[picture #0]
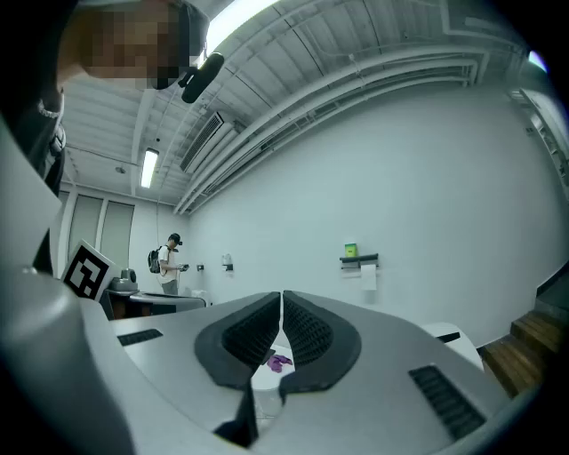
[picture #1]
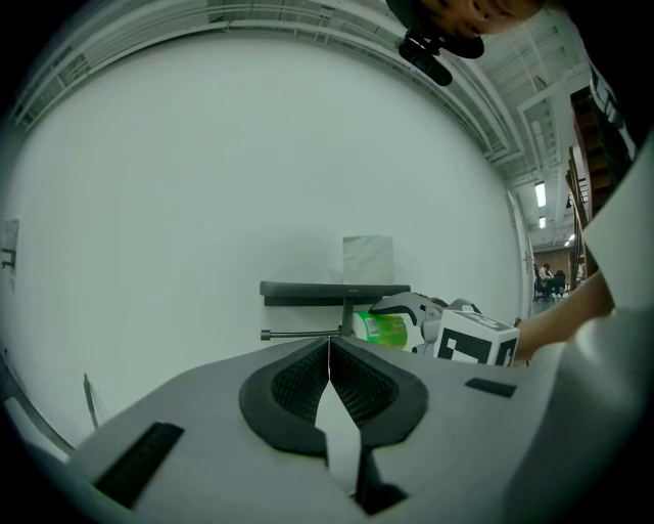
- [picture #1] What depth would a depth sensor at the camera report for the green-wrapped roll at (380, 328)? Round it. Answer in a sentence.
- I'd estimate 24 cm.
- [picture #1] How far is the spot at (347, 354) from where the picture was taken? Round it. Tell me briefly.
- Maybe 8 cm.
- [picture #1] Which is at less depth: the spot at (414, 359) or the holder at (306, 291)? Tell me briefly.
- the spot at (414, 359)
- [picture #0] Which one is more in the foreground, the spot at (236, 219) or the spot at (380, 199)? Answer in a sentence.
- The spot at (380, 199) is nearer.
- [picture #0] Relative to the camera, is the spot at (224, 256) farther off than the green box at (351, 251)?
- yes
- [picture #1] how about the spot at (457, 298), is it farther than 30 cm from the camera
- yes
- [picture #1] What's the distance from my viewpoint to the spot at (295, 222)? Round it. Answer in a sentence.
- The spot at (295, 222) sits about 32 cm away.
